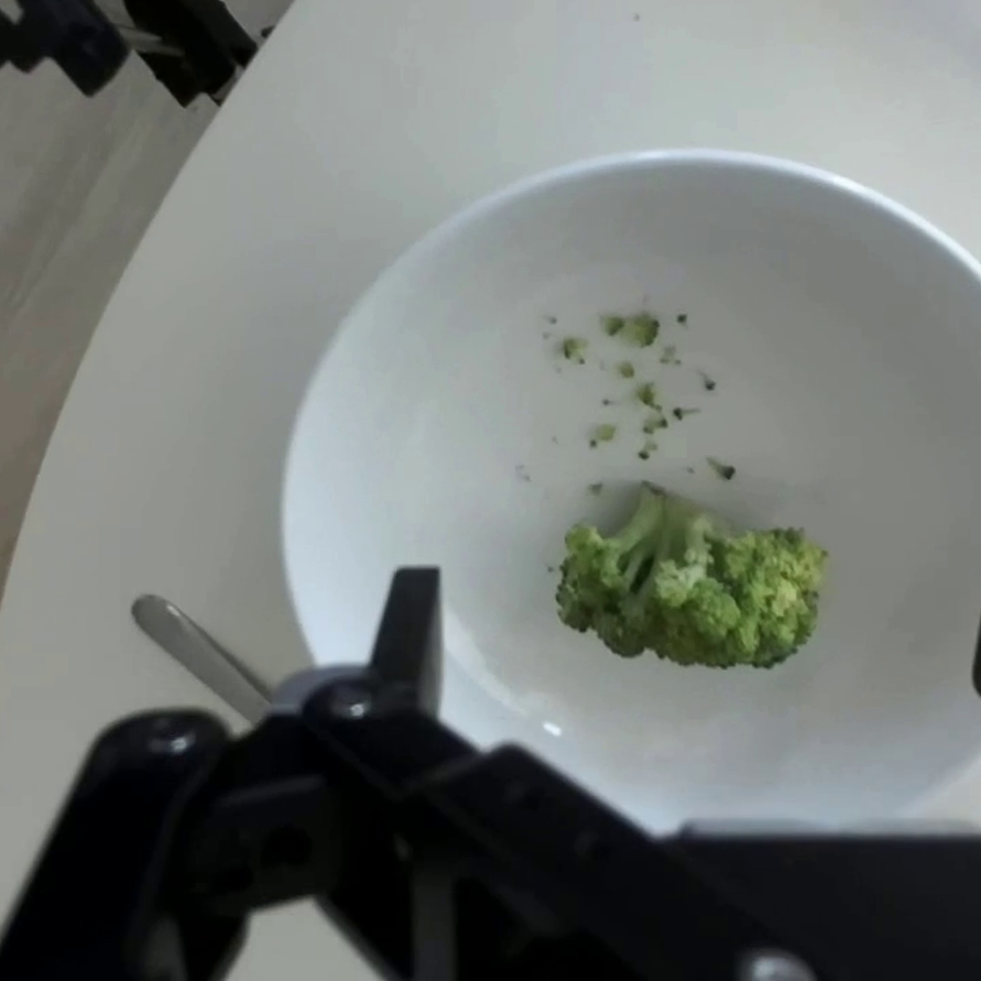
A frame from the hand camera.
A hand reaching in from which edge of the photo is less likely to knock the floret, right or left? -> Left.
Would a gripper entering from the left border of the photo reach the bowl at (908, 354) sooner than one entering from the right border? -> No.
